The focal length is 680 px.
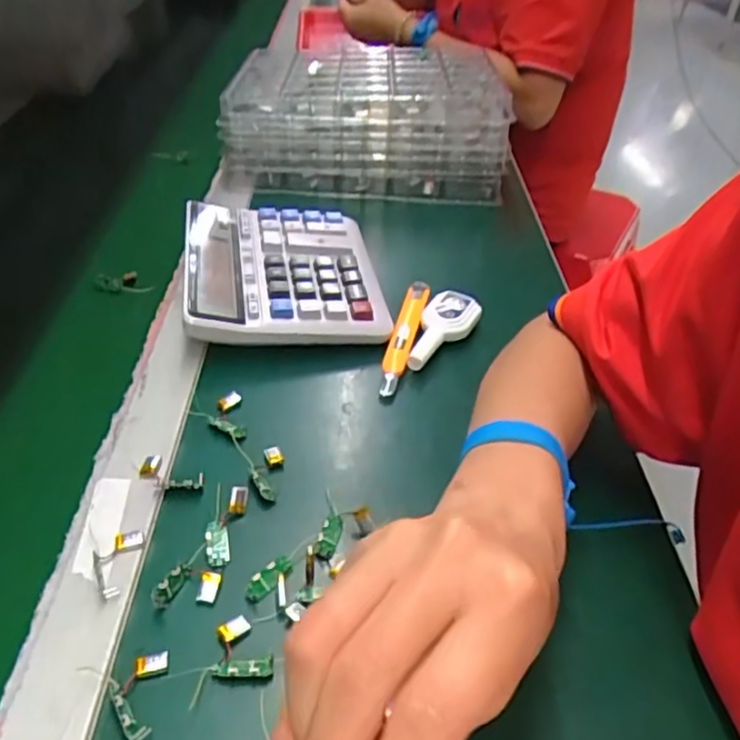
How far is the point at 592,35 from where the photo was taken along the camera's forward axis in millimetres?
899

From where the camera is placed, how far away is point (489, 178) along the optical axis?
698 millimetres

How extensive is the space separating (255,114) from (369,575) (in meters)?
0.586

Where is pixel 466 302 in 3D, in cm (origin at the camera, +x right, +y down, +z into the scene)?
(7.7, -5.4, 53.8)

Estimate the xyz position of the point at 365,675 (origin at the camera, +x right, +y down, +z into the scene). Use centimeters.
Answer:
(-0.1, 8.1, 17.9)

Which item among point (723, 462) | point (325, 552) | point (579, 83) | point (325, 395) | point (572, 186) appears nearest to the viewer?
point (723, 462)

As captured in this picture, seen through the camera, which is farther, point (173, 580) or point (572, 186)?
point (572, 186)

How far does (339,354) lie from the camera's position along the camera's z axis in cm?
51.1

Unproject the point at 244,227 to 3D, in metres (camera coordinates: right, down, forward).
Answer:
(-0.109, -0.123, 0.588)

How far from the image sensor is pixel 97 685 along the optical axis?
1.034ft

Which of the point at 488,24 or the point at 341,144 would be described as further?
the point at 488,24

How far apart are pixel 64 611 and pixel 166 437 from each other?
0.120 metres

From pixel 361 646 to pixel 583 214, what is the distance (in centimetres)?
107.6

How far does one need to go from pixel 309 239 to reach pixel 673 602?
15.26 inches

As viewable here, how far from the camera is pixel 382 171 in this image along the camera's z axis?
0.706m

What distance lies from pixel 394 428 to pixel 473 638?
0.940ft

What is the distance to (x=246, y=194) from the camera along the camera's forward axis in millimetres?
715

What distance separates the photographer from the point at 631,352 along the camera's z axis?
1.148 ft

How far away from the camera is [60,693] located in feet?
1.027

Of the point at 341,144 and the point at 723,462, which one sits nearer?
the point at 723,462

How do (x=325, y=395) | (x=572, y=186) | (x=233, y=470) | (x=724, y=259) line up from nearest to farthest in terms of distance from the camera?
1. (x=724, y=259)
2. (x=233, y=470)
3. (x=325, y=395)
4. (x=572, y=186)

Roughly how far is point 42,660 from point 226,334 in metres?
0.236

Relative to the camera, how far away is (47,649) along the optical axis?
1.084 ft
